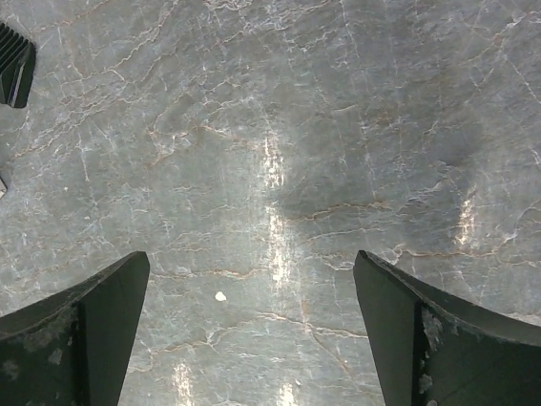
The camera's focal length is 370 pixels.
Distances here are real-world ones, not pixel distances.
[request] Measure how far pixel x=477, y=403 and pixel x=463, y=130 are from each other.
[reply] 5.1 inches
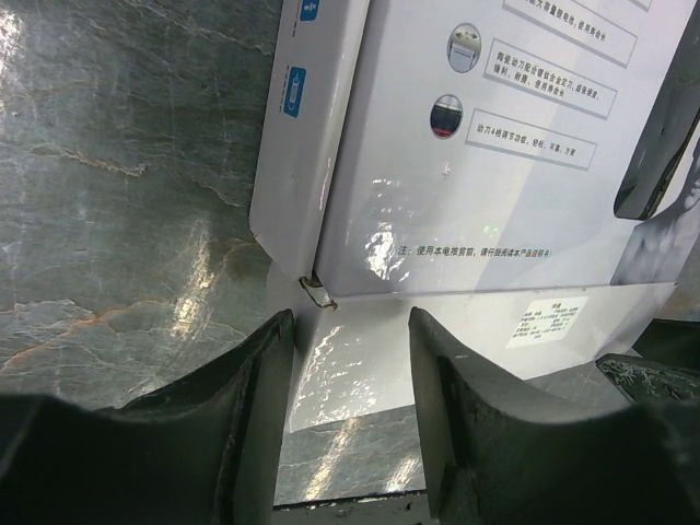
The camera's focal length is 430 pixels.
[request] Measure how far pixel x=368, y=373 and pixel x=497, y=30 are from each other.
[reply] 4.9 inches
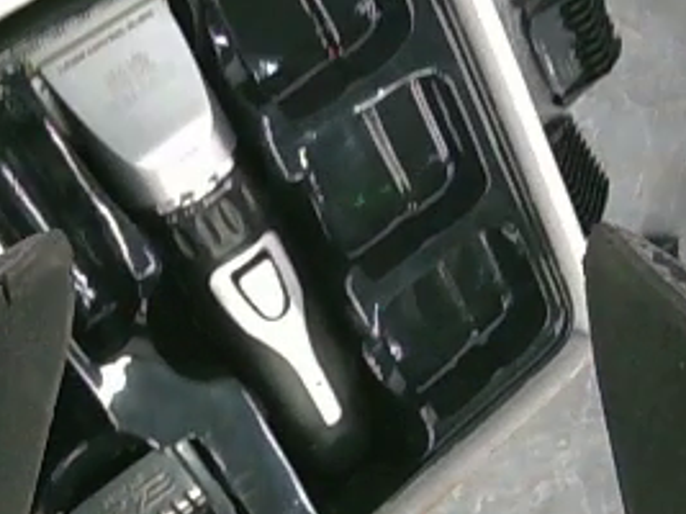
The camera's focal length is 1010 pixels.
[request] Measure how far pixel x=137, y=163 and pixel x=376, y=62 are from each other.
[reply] 3.1 inches
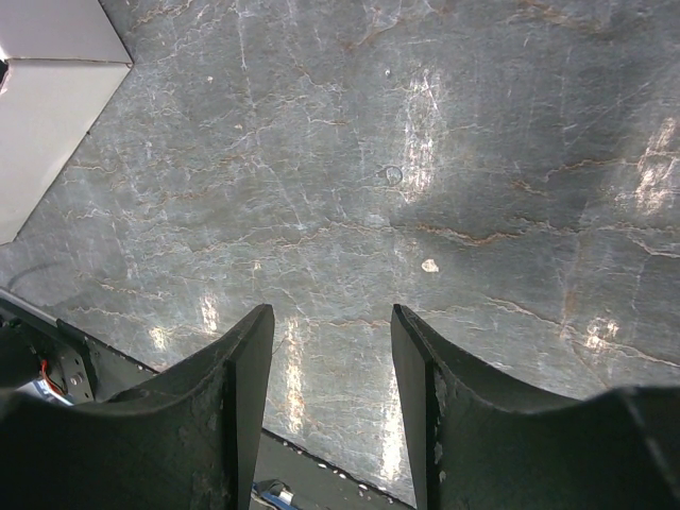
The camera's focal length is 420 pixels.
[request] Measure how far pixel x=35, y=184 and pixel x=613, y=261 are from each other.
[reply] 13.8 inches
